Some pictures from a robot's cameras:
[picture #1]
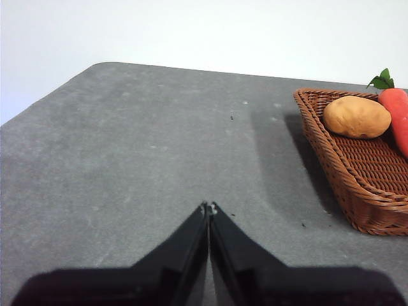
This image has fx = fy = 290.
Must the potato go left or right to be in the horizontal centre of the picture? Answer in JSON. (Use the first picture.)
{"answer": "left"}
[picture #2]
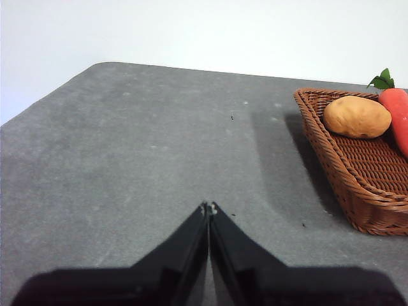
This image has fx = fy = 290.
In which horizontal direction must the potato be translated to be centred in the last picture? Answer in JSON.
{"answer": "left"}
